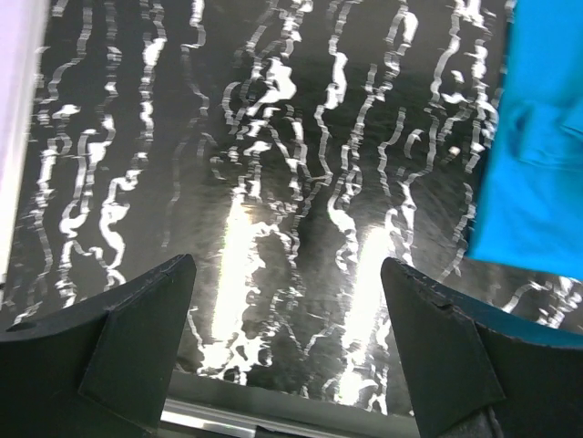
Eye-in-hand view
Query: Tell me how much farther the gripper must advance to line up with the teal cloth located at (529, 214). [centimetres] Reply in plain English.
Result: Something like 13.2cm.
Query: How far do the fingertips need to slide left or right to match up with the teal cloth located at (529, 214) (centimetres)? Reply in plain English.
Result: Probably 21.7cm right.
